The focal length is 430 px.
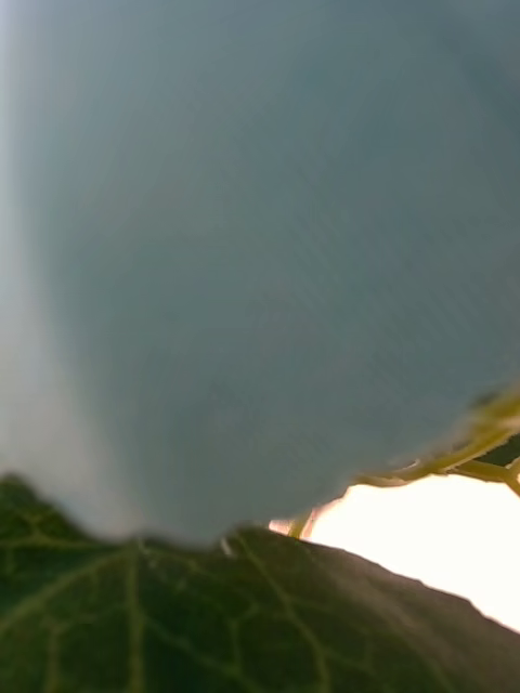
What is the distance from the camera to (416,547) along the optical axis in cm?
39.8

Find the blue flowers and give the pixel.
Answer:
[260,248]

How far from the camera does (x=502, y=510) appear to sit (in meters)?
0.337

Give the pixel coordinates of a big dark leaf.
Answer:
(216, 617)

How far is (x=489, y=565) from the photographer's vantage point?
1.090ft

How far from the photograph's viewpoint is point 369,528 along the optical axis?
1.500 ft

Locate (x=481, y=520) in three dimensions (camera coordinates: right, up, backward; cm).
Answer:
(18.8, -14.3, -34.9)

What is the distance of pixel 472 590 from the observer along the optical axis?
0.337m

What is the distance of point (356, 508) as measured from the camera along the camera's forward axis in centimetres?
48.5

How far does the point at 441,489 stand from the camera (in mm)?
393

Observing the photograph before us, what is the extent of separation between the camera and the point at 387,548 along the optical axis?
42.8 cm
